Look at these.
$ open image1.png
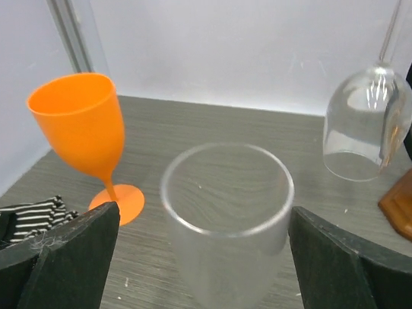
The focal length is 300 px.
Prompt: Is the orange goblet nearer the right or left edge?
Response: Left

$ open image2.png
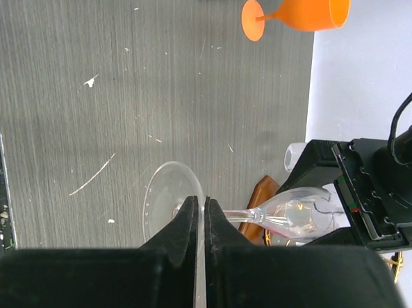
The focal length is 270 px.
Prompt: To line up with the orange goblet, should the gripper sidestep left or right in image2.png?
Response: Right

